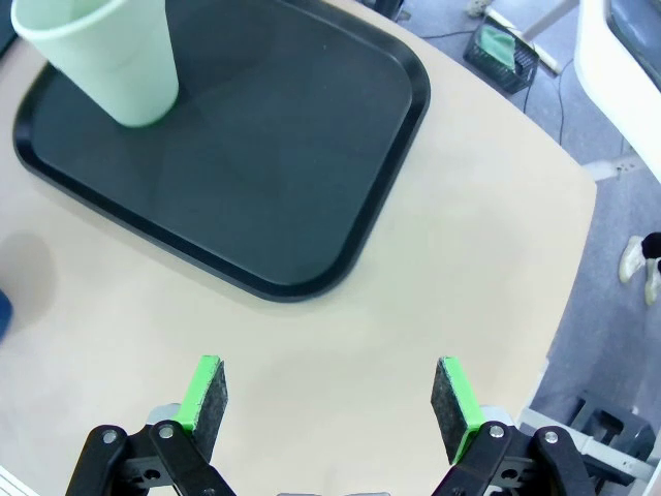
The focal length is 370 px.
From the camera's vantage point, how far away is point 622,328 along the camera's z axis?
150.8 cm

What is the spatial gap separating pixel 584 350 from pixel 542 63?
4.642 ft

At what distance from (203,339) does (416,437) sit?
21.3cm

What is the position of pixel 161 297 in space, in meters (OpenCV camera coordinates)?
(-0.136, 0.032, 0.276)

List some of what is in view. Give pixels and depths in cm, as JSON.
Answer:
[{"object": "tall mint-green tumbler", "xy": [104, 54], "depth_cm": 15.2}]

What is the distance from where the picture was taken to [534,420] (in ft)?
3.877

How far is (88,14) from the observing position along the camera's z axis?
17.9cm

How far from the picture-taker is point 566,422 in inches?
55.89

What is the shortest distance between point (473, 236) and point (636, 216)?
78.97 inches

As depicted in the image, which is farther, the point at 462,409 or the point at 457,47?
the point at 457,47

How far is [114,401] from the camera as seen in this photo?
26.2 centimetres

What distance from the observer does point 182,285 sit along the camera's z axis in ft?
0.918

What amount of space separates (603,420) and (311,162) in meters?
2.012

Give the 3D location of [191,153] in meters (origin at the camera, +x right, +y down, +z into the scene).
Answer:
(-0.114, -0.084, 0.281)

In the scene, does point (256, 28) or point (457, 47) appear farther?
point (457, 47)

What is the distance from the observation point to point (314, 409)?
11.75 inches

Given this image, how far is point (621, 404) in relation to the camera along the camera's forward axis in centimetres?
152.1
